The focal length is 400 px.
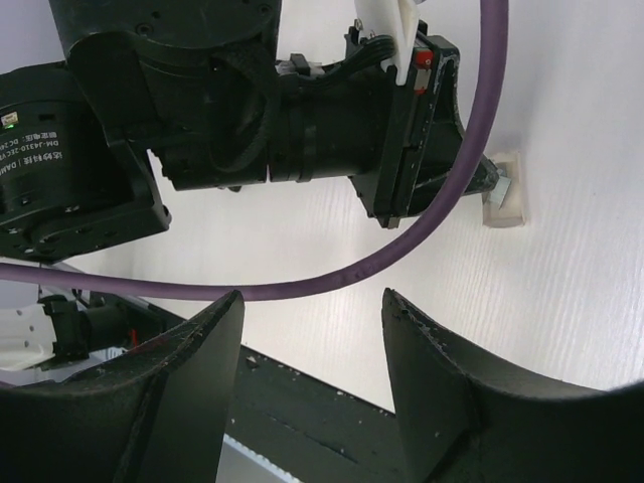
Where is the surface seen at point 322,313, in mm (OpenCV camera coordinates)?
(1, 70, 405)

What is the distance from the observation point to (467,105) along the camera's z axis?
31.8 centimetres

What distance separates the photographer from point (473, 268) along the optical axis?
321 mm

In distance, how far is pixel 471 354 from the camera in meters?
0.087

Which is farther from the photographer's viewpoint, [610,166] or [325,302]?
[325,302]

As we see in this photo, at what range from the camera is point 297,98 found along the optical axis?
0.613 ft

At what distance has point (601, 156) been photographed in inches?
10.63

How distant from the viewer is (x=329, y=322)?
40.1cm

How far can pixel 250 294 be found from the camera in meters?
0.176

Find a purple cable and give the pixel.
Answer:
(431,218)

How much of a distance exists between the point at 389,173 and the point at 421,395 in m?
0.135

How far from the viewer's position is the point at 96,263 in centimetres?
65.2

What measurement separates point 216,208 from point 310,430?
27.7 centimetres

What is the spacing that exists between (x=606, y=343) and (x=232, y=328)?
0.900 ft

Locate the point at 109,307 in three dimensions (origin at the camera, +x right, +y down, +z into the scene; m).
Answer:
(-0.313, 0.092, 0.576)

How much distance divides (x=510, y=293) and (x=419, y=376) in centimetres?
24.4

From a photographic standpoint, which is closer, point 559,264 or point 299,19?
point 559,264

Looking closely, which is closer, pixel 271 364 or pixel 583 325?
pixel 583 325
